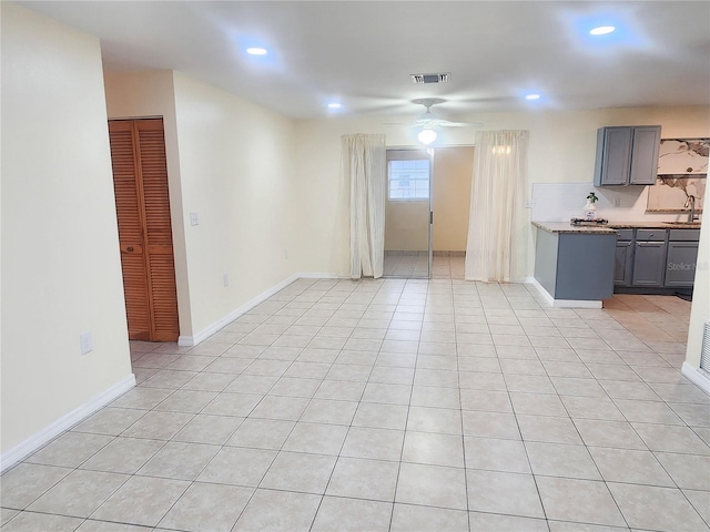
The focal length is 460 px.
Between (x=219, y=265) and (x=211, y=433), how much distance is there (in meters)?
2.18

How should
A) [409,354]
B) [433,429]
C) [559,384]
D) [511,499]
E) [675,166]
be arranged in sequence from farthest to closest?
1. [675,166]
2. [409,354]
3. [559,384]
4. [433,429]
5. [511,499]

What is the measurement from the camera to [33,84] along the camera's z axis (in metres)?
2.44

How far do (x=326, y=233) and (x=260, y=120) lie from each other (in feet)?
6.79

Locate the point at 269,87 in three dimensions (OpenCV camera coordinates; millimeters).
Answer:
(-818, -1706, 4336)

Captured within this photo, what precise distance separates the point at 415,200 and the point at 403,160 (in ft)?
2.87

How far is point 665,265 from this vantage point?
565 centimetres

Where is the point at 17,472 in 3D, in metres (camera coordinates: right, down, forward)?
(-1.69, 1.04, 2.28)

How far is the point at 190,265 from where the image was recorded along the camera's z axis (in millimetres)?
4004

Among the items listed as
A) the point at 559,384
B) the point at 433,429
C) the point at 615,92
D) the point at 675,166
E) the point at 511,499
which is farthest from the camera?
the point at 675,166

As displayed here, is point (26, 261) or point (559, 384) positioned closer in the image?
point (26, 261)

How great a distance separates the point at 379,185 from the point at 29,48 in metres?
4.65

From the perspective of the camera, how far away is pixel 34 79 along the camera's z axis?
96.1 inches

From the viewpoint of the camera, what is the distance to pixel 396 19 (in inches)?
101

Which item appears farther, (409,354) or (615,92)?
(615,92)

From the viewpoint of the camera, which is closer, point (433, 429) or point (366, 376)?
point (433, 429)

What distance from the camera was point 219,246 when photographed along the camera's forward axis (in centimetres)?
449

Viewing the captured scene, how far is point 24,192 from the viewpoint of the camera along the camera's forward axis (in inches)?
93.9

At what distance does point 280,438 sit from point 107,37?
8.66 feet

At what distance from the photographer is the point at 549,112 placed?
237 inches

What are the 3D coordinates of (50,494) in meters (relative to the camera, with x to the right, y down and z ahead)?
(-1.41, 1.06, 2.11)

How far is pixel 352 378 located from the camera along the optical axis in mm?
3344

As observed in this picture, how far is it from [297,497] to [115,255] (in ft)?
6.69
